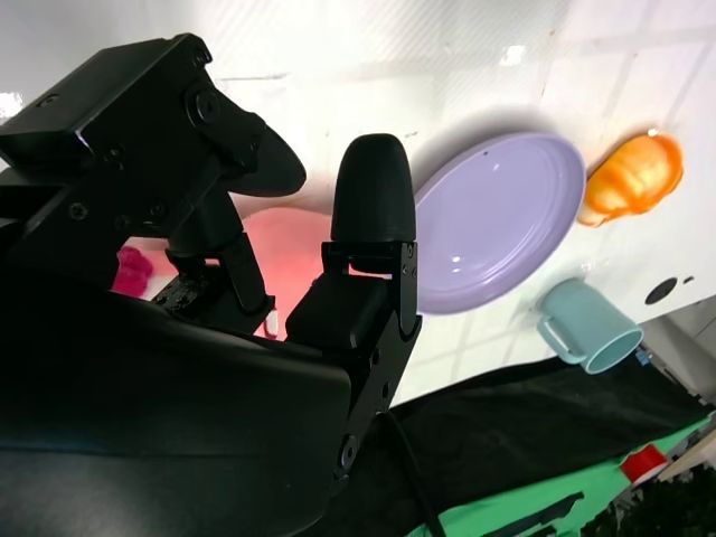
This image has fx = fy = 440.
**Which object has the greater depth, the spot at <449, 517> or the spot at <439, 84>?
A. the spot at <449, 517> B. the spot at <439, 84>**
A

**What distance separates the spot at <115, 171> from the camera?
A. 39 mm B. 74 mm**
B

**hey which is further back, the spot at <660, 467> or the spot at <694, 490>
A. the spot at <694, 490> B. the spot at <660, 467>**
A

**How far is the spot at <439, 84> to the spot at <115, 171>?
A. 169 mm B. 267 mm**
B

**Does the spot at <518, 429> lie beyond 2000 mm of the camera?
A. Yes B. No**
B

**What depth does the camera see the spot at <365, 91> at?
A. 282 mm B. 523 mm**
A

**Estimate how far the spot at <518, 429> lies from the spot at <660, 467> in the physical scene.
A. 334 mm B. 167 mm C. 1345 mm D. 670 mm**
A

